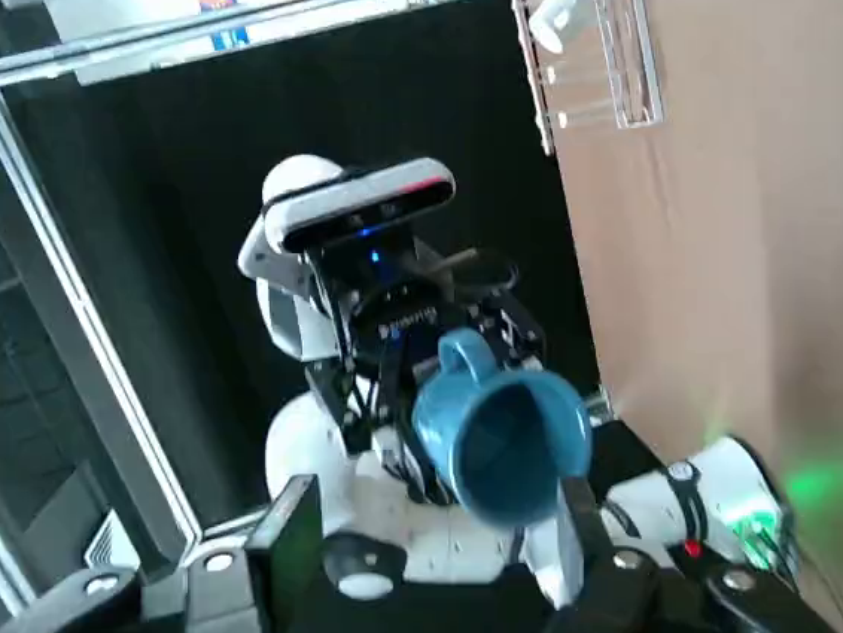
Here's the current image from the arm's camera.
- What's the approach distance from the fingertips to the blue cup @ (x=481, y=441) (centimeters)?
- Around 8.3cm.
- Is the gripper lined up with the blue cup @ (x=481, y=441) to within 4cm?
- Yes.
